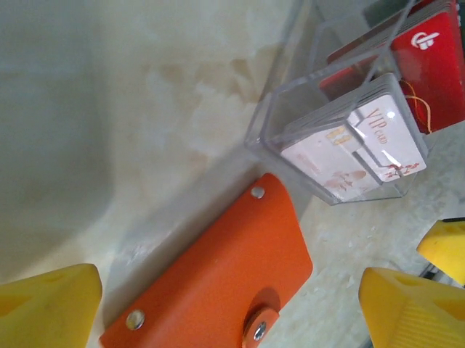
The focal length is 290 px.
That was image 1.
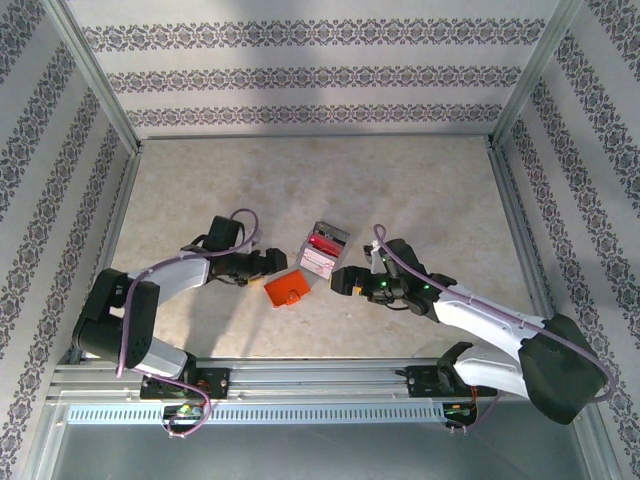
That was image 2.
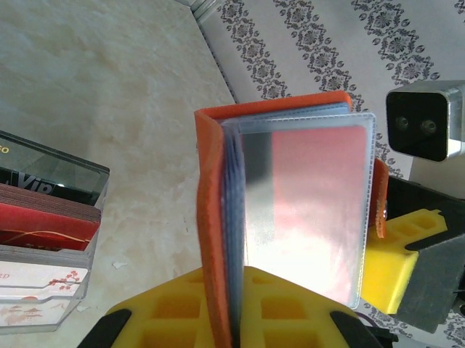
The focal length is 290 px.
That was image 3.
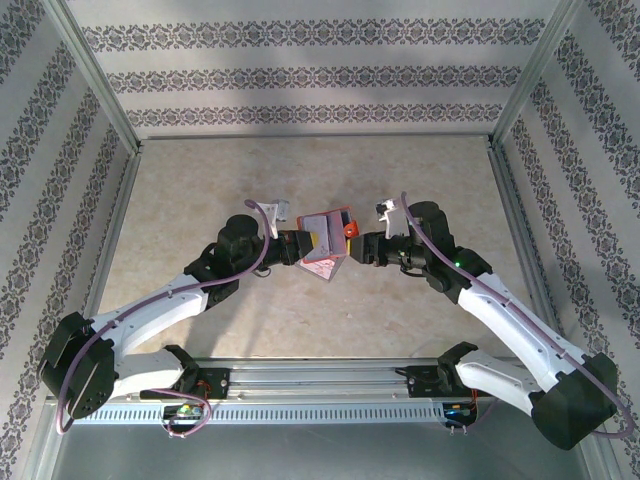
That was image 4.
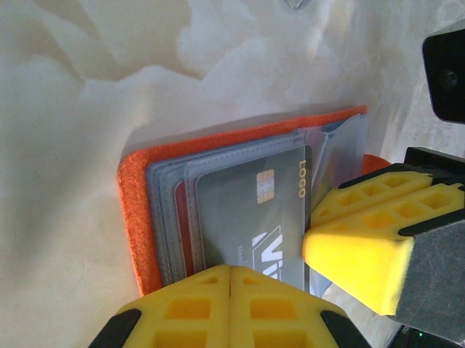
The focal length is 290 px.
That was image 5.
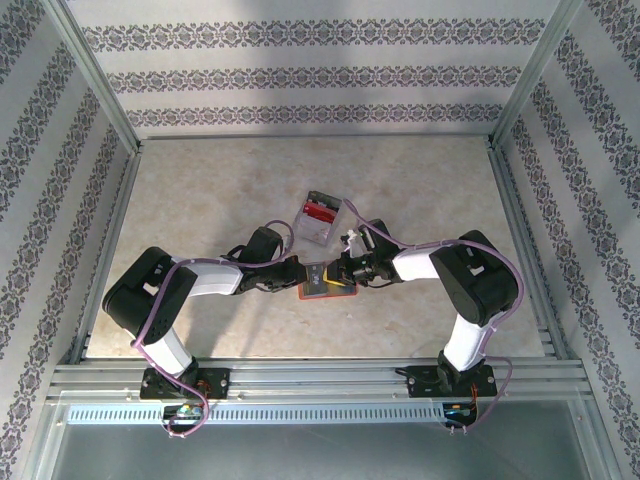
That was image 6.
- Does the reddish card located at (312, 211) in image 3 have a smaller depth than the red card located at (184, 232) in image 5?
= Nope.
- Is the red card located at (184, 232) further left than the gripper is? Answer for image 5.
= Yep.
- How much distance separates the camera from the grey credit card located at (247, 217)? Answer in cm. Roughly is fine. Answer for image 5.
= 10
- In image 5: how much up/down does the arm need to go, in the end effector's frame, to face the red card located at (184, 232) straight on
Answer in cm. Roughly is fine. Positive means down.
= -2
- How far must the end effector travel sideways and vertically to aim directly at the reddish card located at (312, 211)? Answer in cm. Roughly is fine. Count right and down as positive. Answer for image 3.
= +3, -1
